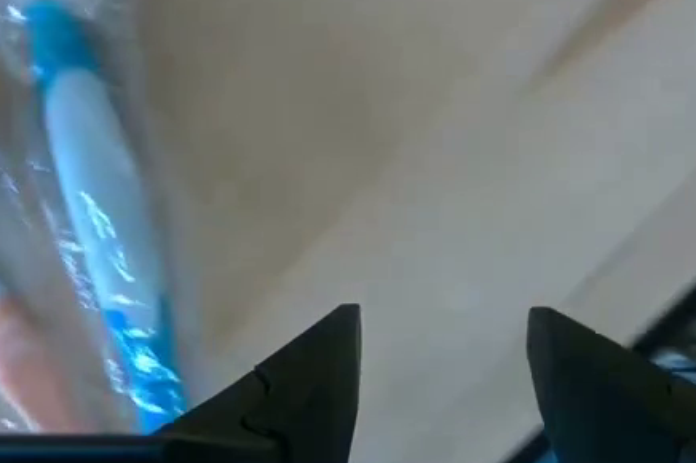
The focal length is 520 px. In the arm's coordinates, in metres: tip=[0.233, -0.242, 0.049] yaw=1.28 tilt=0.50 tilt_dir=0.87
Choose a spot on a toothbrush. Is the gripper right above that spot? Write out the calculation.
Toothbrush: at (94, 163)
Spot straight below the gripper: (365, 244)
Offset right in the picture ≈ -0.057 m
Offset up in the picture ≈ 0.034 m
Picture right, in the arm's axes = (cos(yaw), sin(yaw)) = (cos(1.28), sin(1.28)) = (0.287, 0.958)
Picture up, in the arm's axes = (-sin(yaw), cos(yaw)) = (-0.958, 0.287)
Move = offset right × picture right + offset up × picture up = -0.057 × (0.287, 0.958) + 0.034 × (-0.958, 0.287) = (-0.049, -0.045) m
Goal = tip + move = (0.233, -0.242) + (-0.049, -0.045) = (0.184, -0.287) m
Distance to move = √((-0.049)² + (-0.045)²) = 0.067 m
Lined up (within 0.02 m)? 0.067 ≥ 0.02, so no
